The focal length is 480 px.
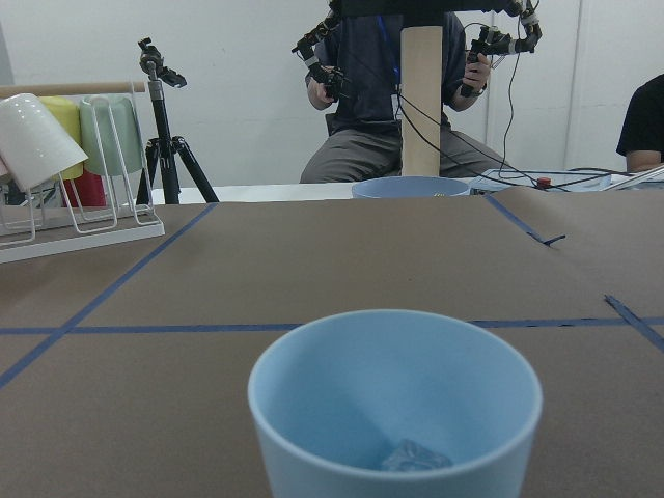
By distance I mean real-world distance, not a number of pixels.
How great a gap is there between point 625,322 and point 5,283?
52.1 cm

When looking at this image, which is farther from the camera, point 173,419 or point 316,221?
point 316,221

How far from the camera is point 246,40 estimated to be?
2.356 metres

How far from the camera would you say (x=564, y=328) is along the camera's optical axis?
32.5 centimetres

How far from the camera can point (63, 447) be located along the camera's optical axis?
0.235 metres

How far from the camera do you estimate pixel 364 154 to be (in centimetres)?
153.0

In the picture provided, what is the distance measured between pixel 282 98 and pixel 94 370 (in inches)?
90.92

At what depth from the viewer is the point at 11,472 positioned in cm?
22.1

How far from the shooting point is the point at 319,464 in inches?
3.95

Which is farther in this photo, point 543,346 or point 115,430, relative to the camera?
point 543,346

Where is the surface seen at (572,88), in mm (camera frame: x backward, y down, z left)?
(-2416, -819, -1202)

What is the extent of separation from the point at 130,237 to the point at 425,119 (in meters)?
0.887

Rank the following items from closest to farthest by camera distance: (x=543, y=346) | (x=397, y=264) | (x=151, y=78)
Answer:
1. (x=543, y=346)
2. (x=397, y=264)
3. (x=151, y=78)

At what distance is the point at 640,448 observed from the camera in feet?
0.714

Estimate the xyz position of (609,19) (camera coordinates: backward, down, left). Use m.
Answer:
(-2.306, -1.119, -1.331)

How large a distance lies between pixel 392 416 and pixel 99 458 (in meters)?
0.150

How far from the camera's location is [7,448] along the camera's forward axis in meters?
0.236

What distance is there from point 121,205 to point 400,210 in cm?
37.4

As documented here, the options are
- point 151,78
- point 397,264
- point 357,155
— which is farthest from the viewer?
point 357,155

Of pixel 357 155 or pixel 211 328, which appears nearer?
pixel 211 328

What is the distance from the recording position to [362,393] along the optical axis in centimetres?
16.7

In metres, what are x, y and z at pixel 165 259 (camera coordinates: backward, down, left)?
(-0.493, 0.008, 0.171)
